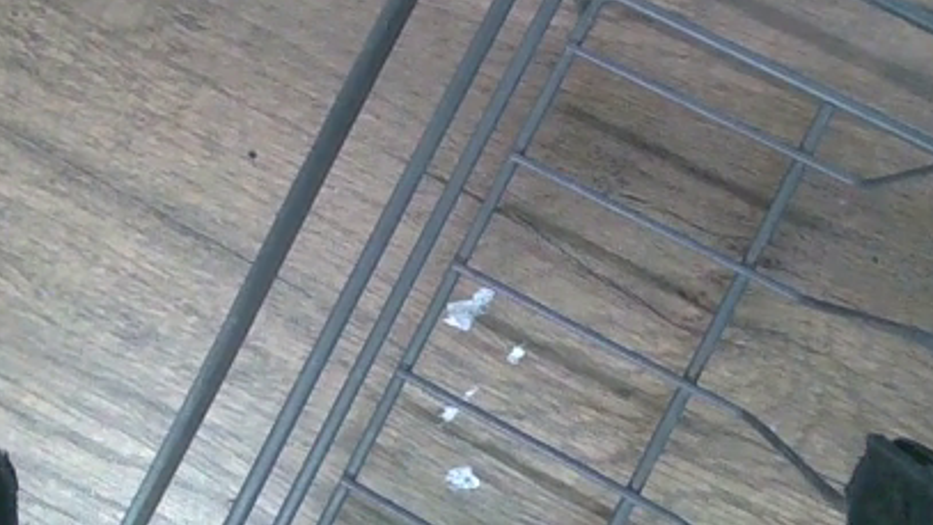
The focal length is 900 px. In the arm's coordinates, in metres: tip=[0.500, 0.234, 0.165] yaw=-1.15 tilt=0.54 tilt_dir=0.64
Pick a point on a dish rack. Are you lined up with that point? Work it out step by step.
Dish rack: at (361, 99)
Spot straight below the gripper: (499, 345)
Gap right in the picture ≈ -0.014 m
Gap up in the picture ≈ 0.048 m
Picture right, in the arm's axes = (cos(yaw), sin(yaw)) = (cos(-1.15), sin(-1.15)) = (0.408, -0.913)
Picture up, in the arm's axes = (-sin(yaw), cos(yaw)) = (0.913, 0.408)
Move = gap right × picture right + gap up × picture up = -0.014 × (0.408, -0.913) + 0.048 × (0.913, 0.408) = (0.038, 0.032) m
Target = tip + move = (0.500, 0.234) + (0.038, 0.032) = (0.538, 0.266) m
Distance to move = √(0.038² + 0.032²) = 0.050 m
Lined up (within 0.02 m)? 0.050 ≥ 0.02, so no
